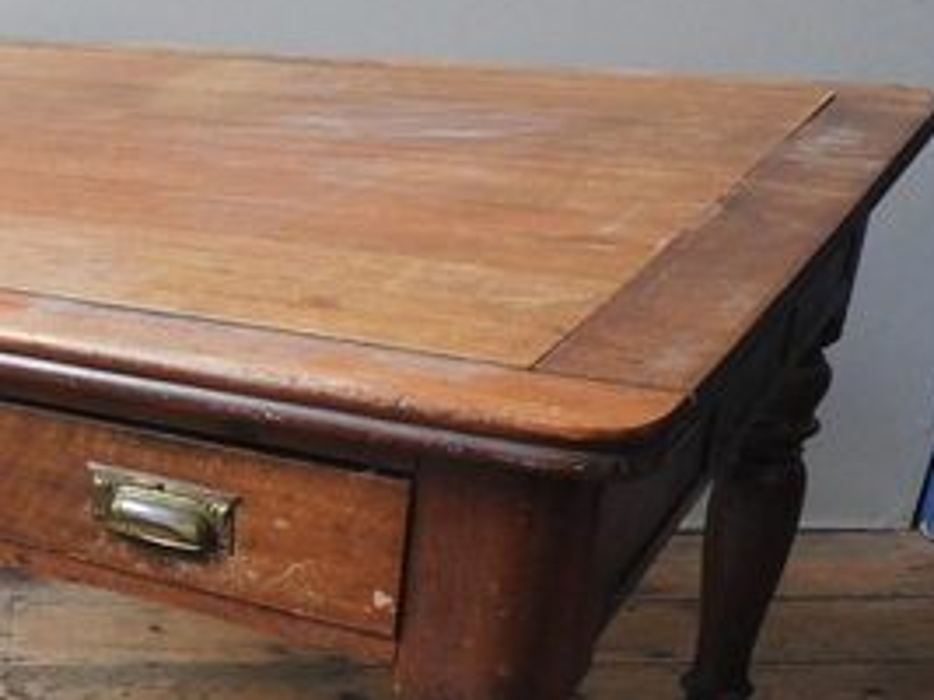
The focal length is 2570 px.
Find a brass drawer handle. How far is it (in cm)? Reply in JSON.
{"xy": [162, 512], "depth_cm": 215.1}
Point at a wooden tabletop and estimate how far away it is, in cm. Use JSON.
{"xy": [197, 218], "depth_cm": 236.3}
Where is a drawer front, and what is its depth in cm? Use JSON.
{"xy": [187, 512], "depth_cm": 214.6}
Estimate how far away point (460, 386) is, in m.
1.972
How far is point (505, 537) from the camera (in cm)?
199.5
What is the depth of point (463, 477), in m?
1.997
